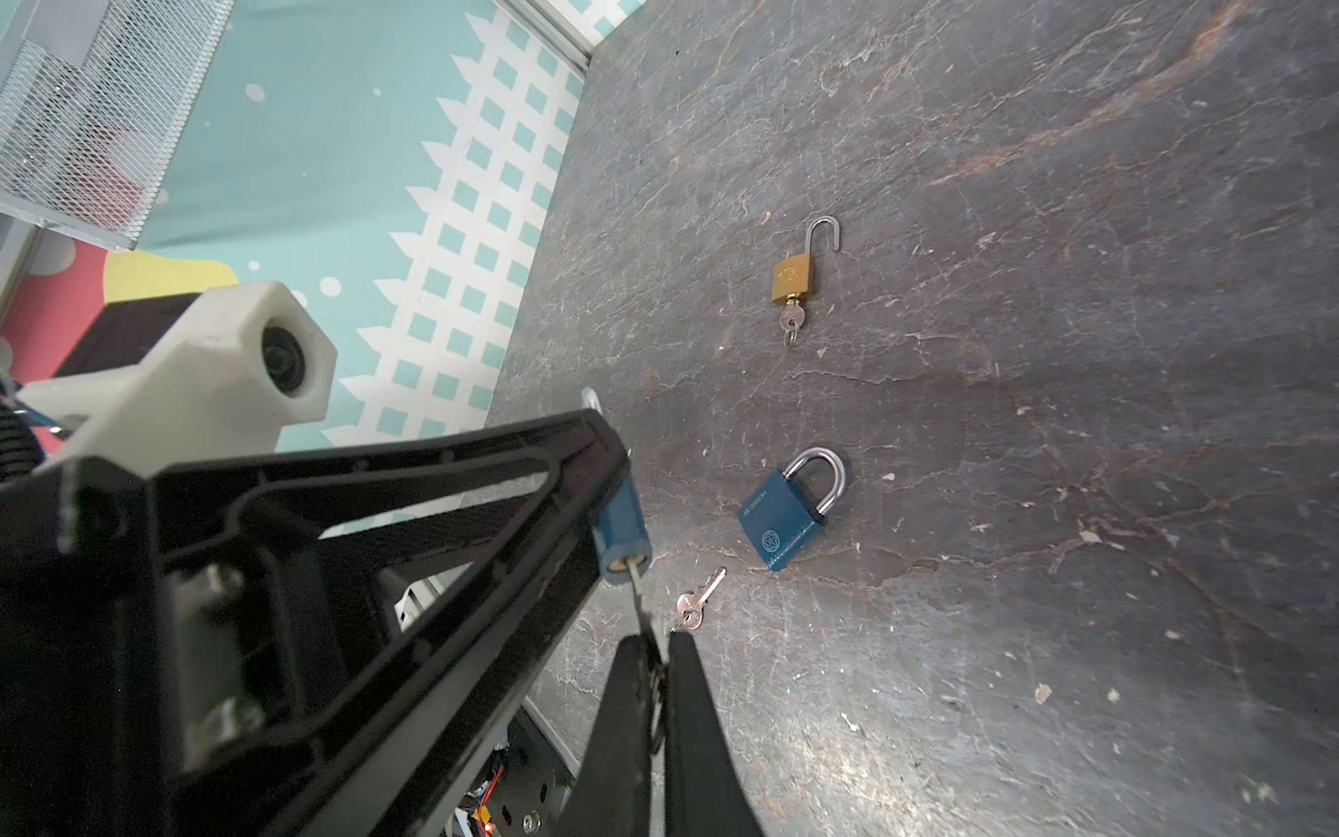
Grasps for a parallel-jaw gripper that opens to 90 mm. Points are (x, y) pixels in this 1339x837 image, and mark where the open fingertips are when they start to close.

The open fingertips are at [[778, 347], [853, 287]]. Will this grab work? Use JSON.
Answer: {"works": false, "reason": "slips"}

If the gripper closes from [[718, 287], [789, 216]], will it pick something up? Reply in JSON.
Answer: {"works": false, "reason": "misses"}

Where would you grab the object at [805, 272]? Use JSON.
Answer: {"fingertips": [[765, 303], [831, 284]]}

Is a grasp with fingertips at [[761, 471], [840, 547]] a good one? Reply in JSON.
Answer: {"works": true}

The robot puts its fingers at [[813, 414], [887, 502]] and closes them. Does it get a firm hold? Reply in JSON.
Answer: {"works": false, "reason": "slips"}

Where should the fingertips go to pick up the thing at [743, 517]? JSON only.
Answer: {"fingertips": [[770, 462], [836, 551]]}

